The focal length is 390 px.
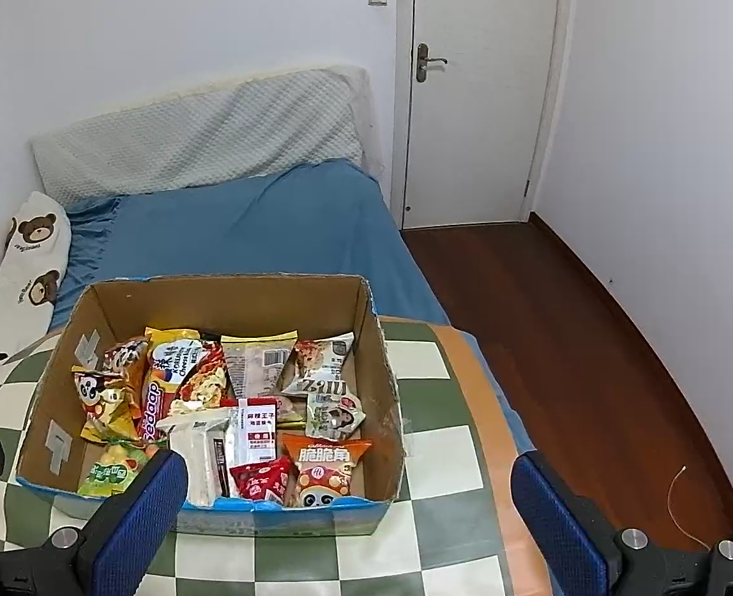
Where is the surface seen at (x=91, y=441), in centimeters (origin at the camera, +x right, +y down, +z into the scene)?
(-31.4, 15.6, 34.9)

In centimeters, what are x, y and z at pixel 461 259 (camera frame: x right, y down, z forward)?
(51.4, -21.5, 208.8)

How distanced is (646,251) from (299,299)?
181.9 centimetres

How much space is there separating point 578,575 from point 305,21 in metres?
1.90

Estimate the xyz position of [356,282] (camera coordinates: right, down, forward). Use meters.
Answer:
(-0.011, -0.018, 0.452)

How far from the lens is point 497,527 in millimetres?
345

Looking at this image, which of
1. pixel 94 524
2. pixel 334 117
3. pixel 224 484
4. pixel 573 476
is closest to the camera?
pixel 94 524

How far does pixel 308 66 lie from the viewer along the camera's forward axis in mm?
1565

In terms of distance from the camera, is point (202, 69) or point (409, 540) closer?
point (409, 540)

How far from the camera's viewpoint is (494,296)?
1873mm

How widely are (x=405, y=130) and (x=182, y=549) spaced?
6.542ft

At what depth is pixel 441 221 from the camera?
233.5 centimetres

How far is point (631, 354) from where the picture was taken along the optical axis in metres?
1.62

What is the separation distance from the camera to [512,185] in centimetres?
229.1

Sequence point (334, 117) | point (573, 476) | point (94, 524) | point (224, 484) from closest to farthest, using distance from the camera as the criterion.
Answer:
point (94, 524) → point (224, 484) → point (573, 476) → point (334, 117)

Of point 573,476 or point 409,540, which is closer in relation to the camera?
point 409,540

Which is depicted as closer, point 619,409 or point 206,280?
point 206,280

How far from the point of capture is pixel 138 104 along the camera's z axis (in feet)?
4.57

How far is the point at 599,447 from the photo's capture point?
1.25 metres

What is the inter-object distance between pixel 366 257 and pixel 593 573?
1253mm

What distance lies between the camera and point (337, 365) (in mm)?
448

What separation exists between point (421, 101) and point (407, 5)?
524mm

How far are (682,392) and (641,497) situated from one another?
608 mm
